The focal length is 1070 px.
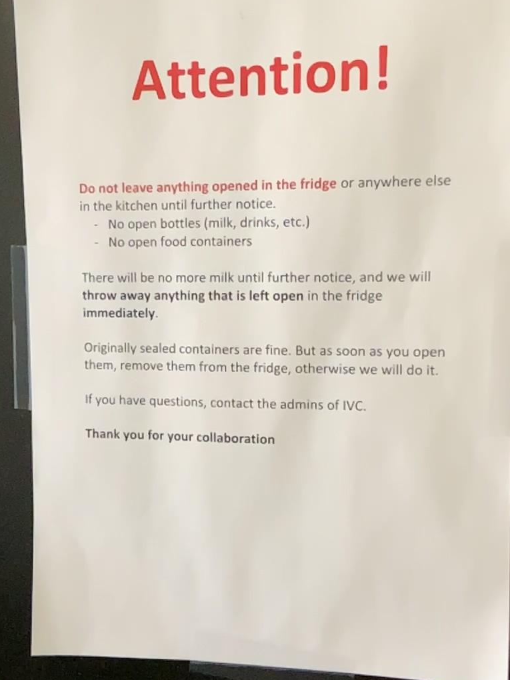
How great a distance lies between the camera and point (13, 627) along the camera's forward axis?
1.61ft

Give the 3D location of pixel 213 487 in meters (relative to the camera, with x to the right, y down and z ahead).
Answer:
(-0.02, 0.06, 0.47)

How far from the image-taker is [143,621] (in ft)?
1.57

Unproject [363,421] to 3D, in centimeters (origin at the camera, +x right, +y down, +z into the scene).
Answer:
(5, 3, 45)

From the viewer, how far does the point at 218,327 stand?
18.1 inches

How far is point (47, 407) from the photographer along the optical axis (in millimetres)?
475

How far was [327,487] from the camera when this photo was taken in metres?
0.46

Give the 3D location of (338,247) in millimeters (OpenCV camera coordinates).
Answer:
(34, -39, 446)

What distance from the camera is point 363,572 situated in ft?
1.50

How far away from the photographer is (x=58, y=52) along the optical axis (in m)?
0.46

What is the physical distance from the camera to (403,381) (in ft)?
1.46

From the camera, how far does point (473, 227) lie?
0.43m

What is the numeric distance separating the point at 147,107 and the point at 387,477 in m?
0.19

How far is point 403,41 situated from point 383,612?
238 mm
